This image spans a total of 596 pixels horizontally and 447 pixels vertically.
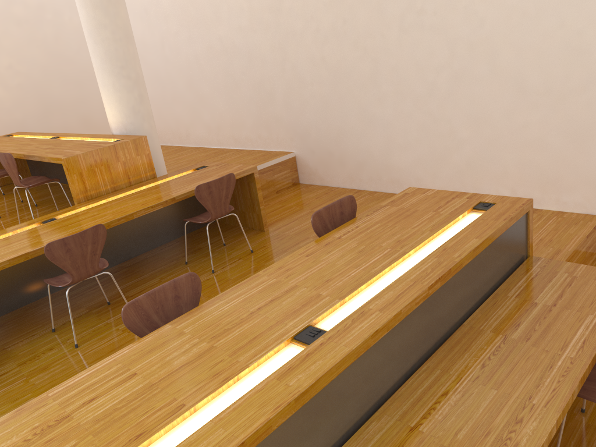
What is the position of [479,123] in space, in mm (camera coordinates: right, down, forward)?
(1511, -834, 4287)

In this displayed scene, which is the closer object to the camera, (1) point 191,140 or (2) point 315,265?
(2) point 315,265

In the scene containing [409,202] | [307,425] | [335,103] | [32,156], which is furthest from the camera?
[335,103]

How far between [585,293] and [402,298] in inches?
40.1

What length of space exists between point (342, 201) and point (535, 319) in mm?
1190

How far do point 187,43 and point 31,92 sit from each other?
2.44 metres

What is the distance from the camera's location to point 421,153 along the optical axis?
4.77 meters

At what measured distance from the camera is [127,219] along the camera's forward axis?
144 inches

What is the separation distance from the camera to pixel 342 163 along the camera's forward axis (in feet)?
17.9

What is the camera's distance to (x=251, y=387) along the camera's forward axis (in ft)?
5.40

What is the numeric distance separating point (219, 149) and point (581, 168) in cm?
426

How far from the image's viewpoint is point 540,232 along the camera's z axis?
3.77m

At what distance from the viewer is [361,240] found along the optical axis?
2.57 meters

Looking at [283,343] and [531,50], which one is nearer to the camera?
[283,343]

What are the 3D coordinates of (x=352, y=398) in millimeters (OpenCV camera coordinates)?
(187, 604, 1777)

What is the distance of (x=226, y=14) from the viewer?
5874 mm

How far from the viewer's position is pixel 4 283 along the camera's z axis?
3808 mm

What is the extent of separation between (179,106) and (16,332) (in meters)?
4.30

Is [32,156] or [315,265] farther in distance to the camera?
[32,156]

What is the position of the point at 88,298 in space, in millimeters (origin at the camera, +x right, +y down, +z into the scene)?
(-1580, 563, 3887)

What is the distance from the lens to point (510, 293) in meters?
2.49

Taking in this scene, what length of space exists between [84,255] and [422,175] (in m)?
3.06

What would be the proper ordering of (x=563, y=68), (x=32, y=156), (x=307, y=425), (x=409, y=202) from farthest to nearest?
(x=32, y=156) → (x=563, y=68) → (x=409, y=202) → (x=307, y=425)
